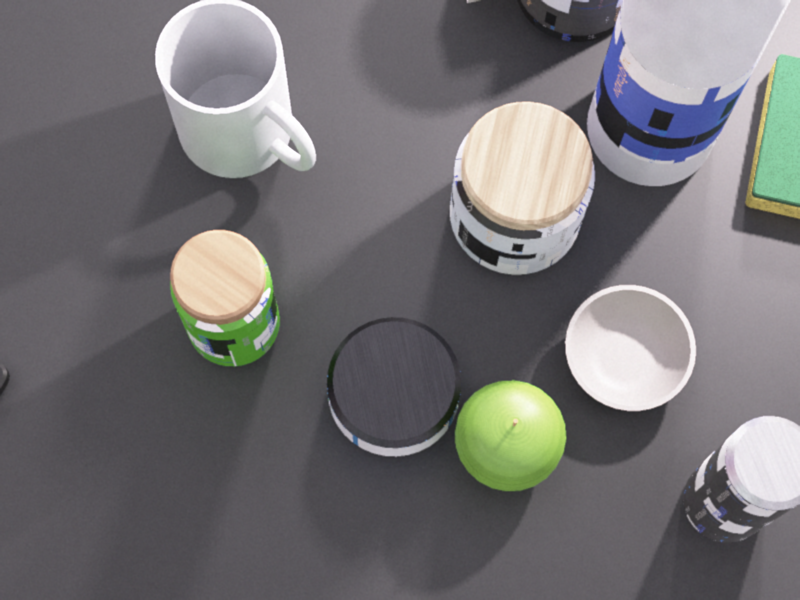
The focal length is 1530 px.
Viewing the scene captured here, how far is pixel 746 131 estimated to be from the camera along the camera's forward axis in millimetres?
1054

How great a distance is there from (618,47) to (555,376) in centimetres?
21.9

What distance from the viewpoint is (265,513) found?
97.3 cm

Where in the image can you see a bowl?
[630, 347]

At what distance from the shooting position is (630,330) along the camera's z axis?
39.63 inches

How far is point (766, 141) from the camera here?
40.35 inches

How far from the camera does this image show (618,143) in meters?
1.00

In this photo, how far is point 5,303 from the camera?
1012mm

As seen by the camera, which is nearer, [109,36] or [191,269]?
[191,269]

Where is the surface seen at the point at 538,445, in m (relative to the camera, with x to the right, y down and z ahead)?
(0.084, 0.088, 0.928)

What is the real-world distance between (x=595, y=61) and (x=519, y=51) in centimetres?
5.3

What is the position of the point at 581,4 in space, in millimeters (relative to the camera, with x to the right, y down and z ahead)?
(120, -195, 1014)

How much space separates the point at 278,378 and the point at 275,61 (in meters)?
0.21

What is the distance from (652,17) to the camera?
846mm

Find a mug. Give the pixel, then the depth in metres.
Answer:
(228, 74), 1.058 metres

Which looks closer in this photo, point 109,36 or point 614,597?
point 614,597

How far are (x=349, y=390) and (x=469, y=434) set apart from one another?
0.270 ft

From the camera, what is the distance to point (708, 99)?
35.79 inches

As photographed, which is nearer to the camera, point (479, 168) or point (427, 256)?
point (479, 168)
